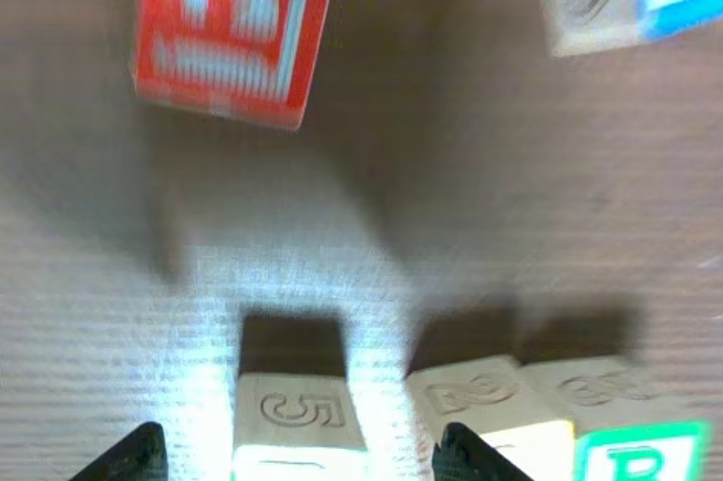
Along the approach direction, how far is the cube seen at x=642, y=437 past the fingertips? 1.3cm
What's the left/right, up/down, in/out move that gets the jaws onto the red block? Left: 1.0cm, then up: 7.0cm, then forward: 1.6cm
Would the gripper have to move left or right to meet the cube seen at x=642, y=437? Right
